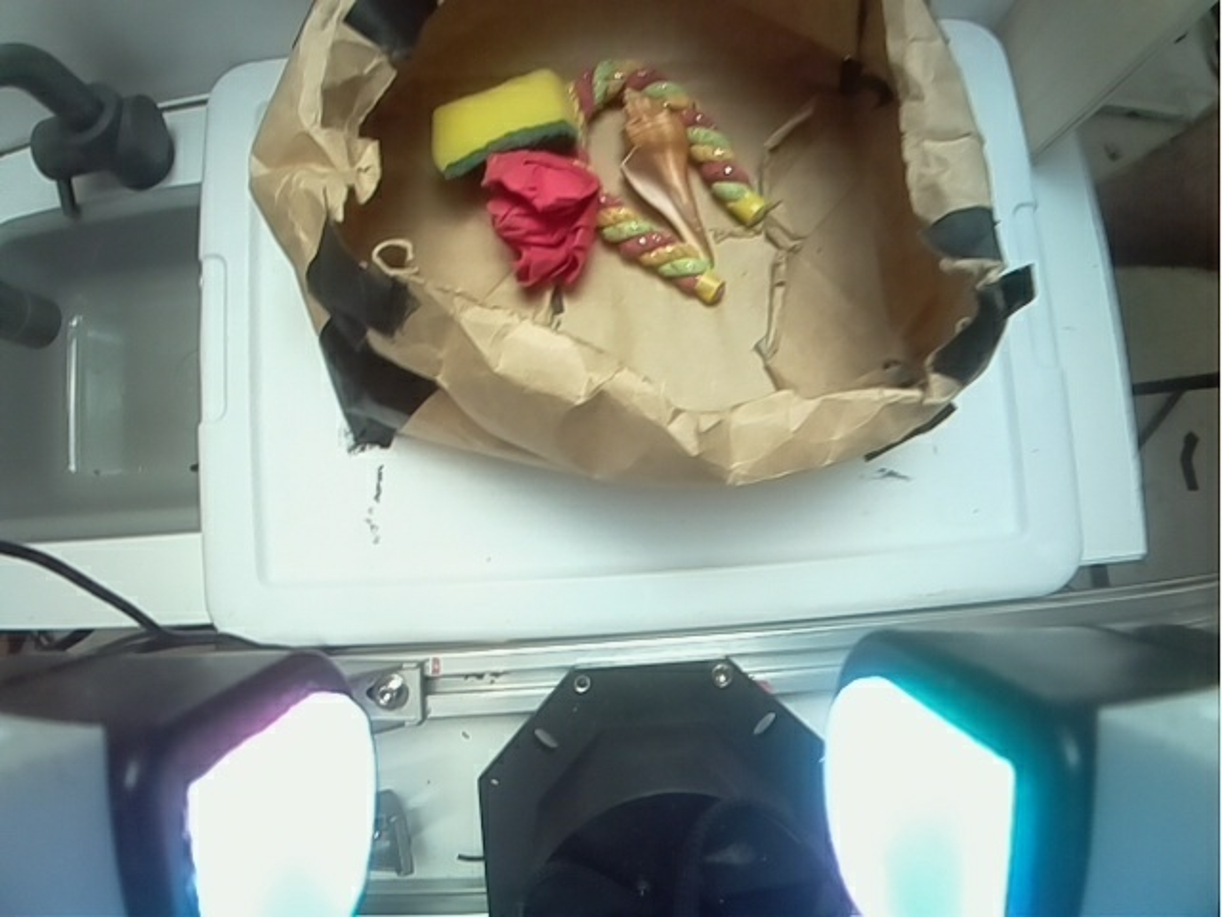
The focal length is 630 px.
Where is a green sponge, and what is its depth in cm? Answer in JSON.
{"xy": [503, 121], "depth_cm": 26.0}
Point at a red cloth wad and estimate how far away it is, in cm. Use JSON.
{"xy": [543, 211], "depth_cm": 25.0}
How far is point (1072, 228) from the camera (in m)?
0.295
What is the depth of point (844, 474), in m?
0.286
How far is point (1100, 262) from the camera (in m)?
0.293
